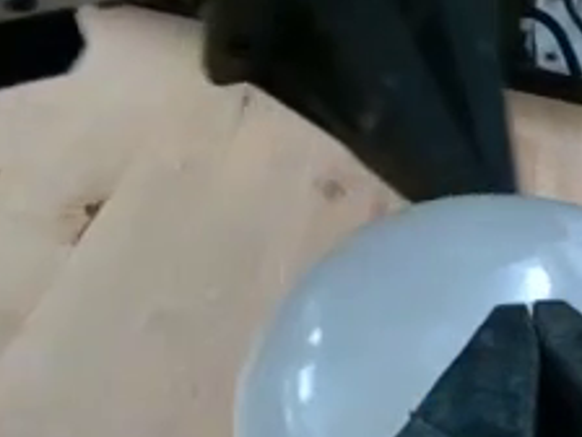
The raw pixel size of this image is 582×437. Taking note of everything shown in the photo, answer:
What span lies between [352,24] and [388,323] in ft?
0.229

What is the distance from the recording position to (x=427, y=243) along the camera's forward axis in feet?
0.485

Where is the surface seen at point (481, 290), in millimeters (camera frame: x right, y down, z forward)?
(32, 12, 138)

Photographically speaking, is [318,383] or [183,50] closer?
[318,383]

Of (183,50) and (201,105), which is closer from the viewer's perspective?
(201,105)

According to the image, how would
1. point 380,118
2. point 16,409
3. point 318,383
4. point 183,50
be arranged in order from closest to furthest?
point 318,383 < point 380,118 < point 16,409 < point 183,50

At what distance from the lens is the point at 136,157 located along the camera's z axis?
17.16 inches

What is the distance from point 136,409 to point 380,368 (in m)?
0.203

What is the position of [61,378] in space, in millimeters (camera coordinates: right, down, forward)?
(-81, 58, 326)

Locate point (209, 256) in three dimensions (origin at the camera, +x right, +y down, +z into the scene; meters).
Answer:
(-0.034, 0.016, 0.385)

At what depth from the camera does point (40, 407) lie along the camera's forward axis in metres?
0.316

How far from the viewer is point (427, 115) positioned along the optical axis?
177 mm

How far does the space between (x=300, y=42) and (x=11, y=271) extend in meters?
0.216

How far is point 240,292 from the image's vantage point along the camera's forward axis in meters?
0.368

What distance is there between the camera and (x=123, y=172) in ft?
1.390

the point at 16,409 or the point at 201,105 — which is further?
the point at 201,105

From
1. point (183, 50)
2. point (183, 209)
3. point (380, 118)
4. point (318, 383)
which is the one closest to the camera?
point (318, 383)

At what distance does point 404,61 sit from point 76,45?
8.0 cm

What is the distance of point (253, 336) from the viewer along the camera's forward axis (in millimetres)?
350

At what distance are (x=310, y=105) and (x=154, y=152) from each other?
24.9 centimetres

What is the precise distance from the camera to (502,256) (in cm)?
14.3

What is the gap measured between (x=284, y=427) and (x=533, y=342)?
0.058 m

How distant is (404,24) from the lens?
0.585 feet
